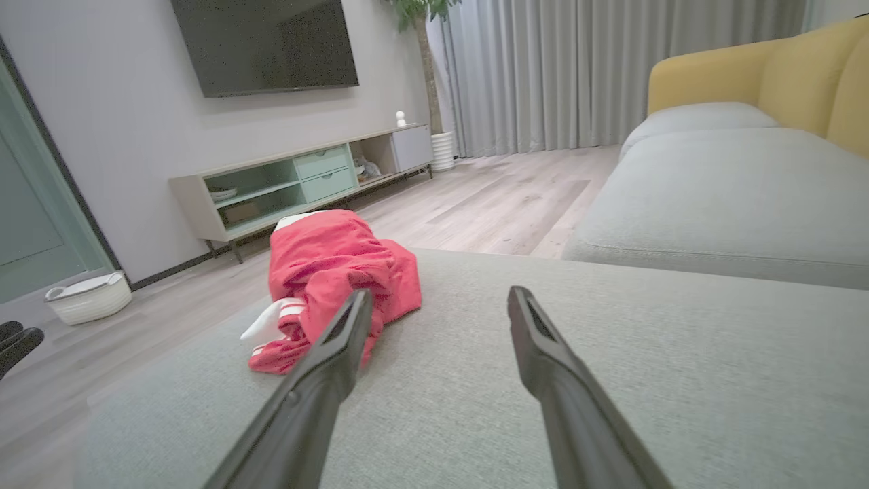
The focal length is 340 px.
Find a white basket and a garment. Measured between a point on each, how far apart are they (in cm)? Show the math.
White basket: pixel (88, 295), depth ≈ 147.7 cm
Garment: pixel (332, 272), depth ≈ 28.3 cm
Difference in the image plane ≈ 150.9 cm
Depth difference = 147.7 - 28.3 = 119.4 cm
Straight-line distance = sqrt(difference in the image plane^2 + depth difference^2) = sqrt(150.9^2 + 119.4^2) = 192.4 cm
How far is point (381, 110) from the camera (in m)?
3.036
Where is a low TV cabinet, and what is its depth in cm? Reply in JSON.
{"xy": [305, 180], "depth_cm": 215.2}
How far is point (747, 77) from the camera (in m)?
1.920
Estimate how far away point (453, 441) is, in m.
0.218
